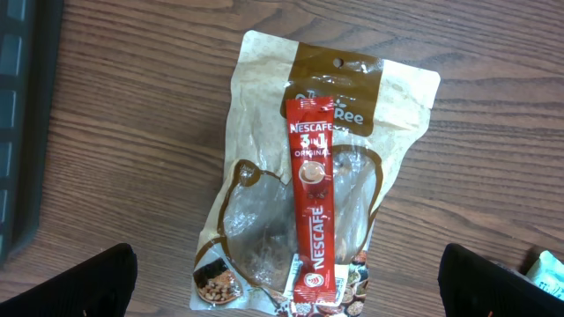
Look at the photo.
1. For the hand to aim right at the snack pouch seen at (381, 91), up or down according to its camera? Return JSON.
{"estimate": "up"}
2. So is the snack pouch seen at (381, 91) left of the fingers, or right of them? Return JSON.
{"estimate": "right"}
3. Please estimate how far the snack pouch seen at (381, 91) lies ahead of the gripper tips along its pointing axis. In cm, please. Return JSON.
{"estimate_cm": 14.7}
